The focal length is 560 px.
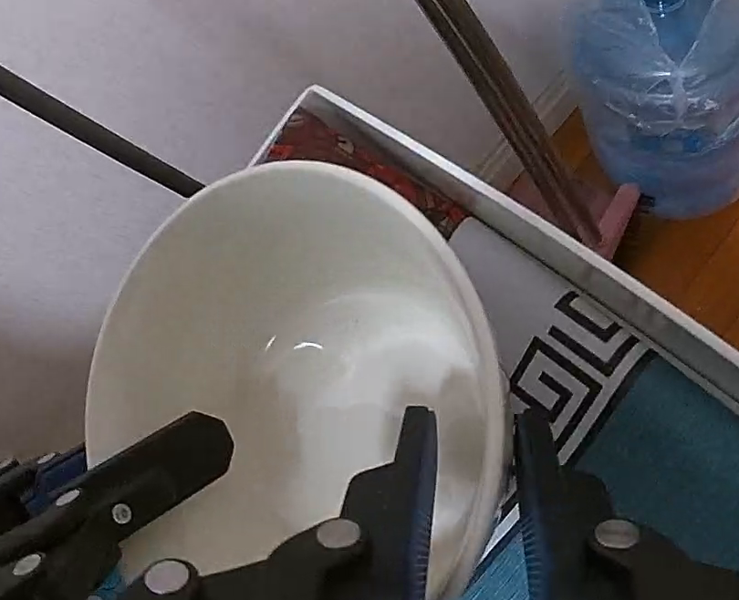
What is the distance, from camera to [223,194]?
15.2 cm

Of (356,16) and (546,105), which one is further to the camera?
(546,105)

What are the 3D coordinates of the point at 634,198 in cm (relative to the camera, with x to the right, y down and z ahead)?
(38.0, -14.8, 74.1)

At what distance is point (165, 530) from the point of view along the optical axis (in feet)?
0.49

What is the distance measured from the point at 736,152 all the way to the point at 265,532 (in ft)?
2.63

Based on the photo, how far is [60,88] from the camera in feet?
1.51

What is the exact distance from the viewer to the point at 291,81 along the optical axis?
62.4 cm

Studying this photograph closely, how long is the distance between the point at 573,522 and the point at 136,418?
0.13 meters

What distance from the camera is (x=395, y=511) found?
0.299ft

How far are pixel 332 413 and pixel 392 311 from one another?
3.6cm

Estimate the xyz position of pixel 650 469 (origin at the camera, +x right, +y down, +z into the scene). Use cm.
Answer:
(7.2, 4.6, 13.0)

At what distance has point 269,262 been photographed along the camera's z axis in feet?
0.54

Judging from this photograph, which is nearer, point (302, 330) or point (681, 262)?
point (302, 330)

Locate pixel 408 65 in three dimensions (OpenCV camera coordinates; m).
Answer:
(0.044, -0.315, 0.710)

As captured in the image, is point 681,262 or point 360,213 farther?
point 681,262

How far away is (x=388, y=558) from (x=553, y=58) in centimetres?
96.4

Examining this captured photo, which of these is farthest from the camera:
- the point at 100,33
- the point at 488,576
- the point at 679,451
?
the point at 100,33

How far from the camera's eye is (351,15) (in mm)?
606

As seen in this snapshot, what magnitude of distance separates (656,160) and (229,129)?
21.40 inches

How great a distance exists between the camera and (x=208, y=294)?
6.66 inches

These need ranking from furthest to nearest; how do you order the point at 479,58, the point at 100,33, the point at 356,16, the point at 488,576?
the point at 356,16, the point at 100,33, the point at 479,58, the point at 488,576

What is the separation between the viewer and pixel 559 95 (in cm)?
91.8

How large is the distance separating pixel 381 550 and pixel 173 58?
0.56 m
